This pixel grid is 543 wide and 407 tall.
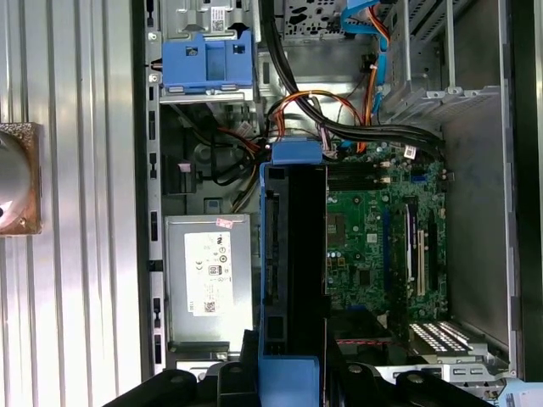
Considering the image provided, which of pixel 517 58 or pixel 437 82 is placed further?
pixel 437 82

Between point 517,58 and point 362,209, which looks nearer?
point 517,58

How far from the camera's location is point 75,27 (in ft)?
1.550

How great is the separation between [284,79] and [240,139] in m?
0.089

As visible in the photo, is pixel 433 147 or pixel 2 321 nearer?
pixel 433 147

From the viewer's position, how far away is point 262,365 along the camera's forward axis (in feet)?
0.402

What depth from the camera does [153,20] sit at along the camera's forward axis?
0.305 m

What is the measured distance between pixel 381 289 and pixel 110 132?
43.3 centimetres

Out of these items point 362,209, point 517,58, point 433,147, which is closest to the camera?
point 517,58

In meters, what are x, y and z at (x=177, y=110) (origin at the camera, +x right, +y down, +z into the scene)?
(-0.099, -0.101, 0.351)

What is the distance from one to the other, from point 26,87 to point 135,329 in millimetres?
377

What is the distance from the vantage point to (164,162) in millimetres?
309

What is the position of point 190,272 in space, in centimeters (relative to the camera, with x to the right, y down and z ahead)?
(-7.5, 6.1, 31.1)

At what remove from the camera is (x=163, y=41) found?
1.015 feet

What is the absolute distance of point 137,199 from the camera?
29.9 centimetres

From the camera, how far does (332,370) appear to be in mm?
116

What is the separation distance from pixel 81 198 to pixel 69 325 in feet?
0.593

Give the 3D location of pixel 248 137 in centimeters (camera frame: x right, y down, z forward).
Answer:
(-3.1, -9.3, 44.7)

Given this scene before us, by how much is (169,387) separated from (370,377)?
0.201 ft

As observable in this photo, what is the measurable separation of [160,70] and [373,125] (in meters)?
0.234

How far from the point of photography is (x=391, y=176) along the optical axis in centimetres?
44.8

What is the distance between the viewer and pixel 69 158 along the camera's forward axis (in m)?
0.472

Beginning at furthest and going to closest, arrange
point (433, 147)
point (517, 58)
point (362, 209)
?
1. point (362, 209)
2. point (433, 147)
3. point (517, 58)
